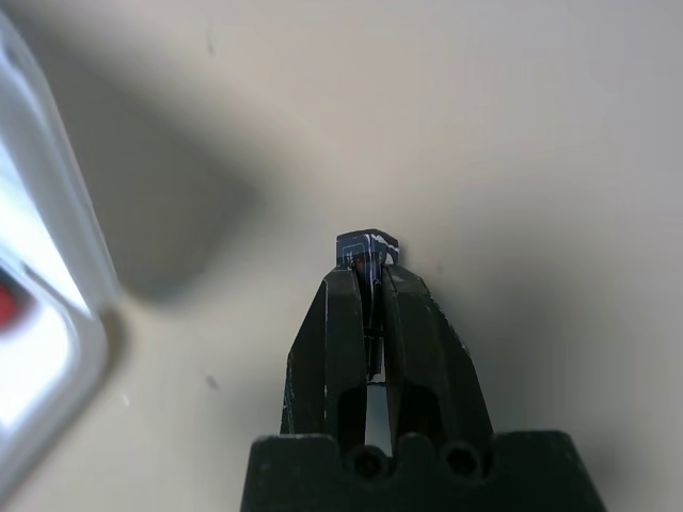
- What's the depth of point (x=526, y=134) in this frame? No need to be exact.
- Its depth is about 14 centimetres.
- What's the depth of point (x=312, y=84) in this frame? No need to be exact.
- Its depth is about 15 centimetres.
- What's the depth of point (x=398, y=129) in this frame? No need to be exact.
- Its depth is about 14 centimetres.
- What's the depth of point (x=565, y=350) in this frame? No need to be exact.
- Its depth is about 13 centimetres.
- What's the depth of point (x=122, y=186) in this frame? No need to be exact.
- Its depth is about 14 centimetres.
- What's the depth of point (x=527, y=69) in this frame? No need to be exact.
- Its depth is about 15 centimetres.
